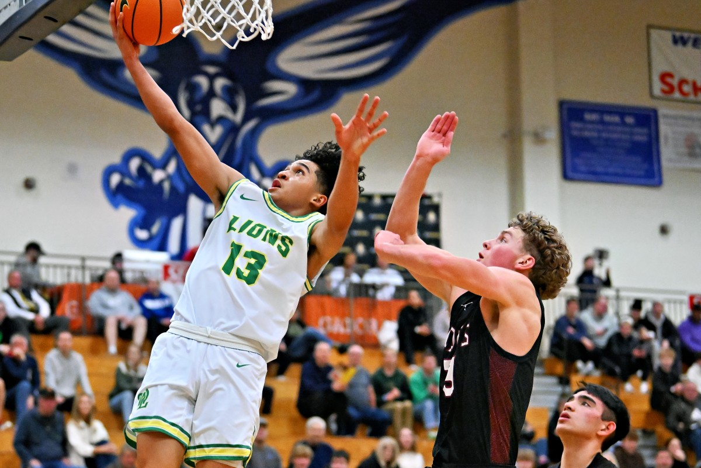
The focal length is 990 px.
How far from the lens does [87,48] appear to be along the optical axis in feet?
56.3

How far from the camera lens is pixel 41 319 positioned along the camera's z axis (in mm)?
13641

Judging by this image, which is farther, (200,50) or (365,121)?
(200,50)

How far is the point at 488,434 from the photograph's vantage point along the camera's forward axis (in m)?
3.98

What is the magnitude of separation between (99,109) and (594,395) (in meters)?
13.9

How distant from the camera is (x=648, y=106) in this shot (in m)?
20.7

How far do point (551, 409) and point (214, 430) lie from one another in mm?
12991

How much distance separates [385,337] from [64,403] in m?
5.38

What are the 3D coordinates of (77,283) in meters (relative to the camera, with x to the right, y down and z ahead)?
(-4.20, 0.76, 15.24)

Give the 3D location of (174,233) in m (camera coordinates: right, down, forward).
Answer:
(-3.12, -0.01, 17.52)

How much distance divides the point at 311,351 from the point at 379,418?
60.3 inches

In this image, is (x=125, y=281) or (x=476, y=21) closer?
(x=125, y=281)

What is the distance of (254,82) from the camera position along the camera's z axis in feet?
60.3

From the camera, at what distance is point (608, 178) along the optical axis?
20250mm

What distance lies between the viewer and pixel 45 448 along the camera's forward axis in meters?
11.0

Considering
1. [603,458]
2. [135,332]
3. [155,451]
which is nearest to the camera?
[155,451]

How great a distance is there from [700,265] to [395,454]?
11708 millimetres

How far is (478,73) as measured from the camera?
19859 millimetres

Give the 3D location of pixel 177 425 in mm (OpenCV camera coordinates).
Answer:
(-710, 787, 4070)

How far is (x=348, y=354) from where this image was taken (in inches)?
574

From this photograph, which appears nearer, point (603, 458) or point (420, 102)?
point (603, 458)

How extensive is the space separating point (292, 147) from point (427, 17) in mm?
3828

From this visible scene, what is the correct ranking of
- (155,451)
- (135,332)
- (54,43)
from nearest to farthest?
(155,451) → (135,332) → (54,43)
